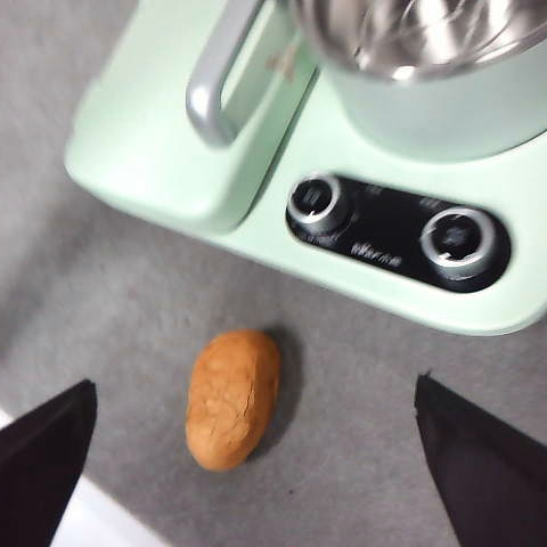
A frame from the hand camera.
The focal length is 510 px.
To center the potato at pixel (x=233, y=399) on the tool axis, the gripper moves 1.4 cm to the left and 11.8 cm down.
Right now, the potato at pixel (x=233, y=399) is 20.4 cm from the gripper tips.
